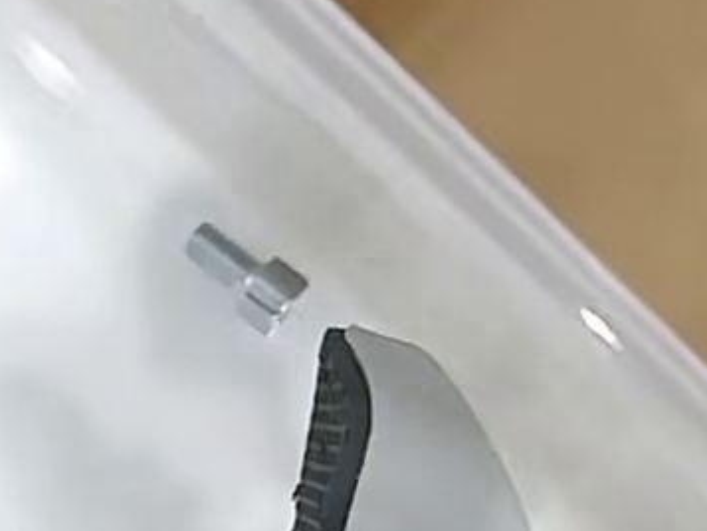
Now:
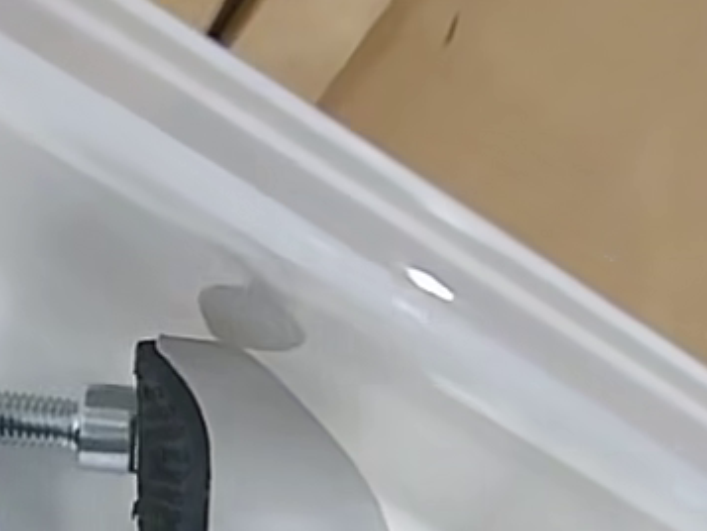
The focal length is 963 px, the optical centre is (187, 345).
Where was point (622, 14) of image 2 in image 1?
out of view
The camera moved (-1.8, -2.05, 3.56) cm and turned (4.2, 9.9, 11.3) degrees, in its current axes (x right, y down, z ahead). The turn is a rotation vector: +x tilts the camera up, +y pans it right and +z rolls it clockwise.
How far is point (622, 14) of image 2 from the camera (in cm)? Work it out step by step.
Match in image 1: out of view, so can't triangulate
Depth ≈ 15.3 cm
